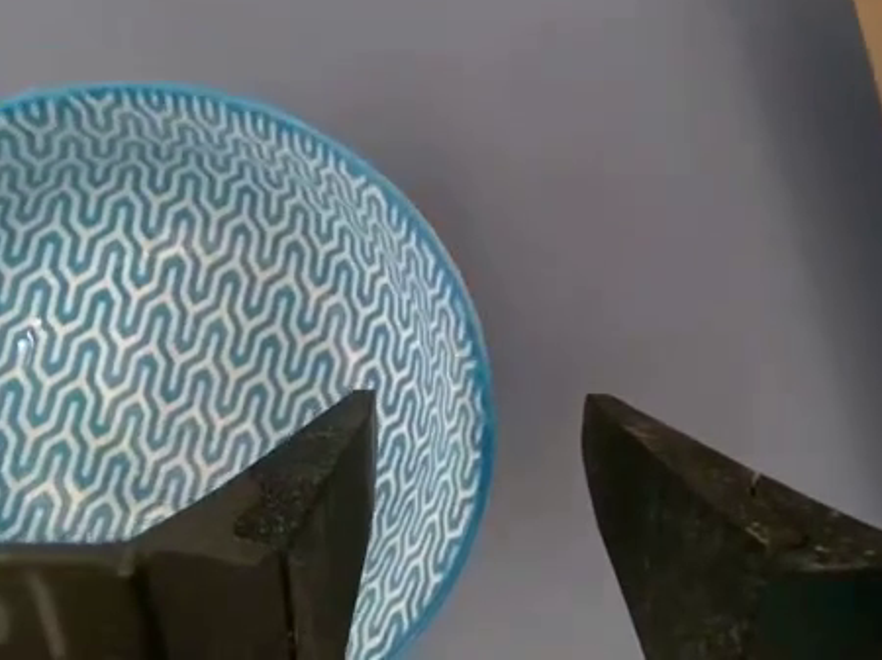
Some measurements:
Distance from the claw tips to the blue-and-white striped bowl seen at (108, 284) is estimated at 7.5 cm.
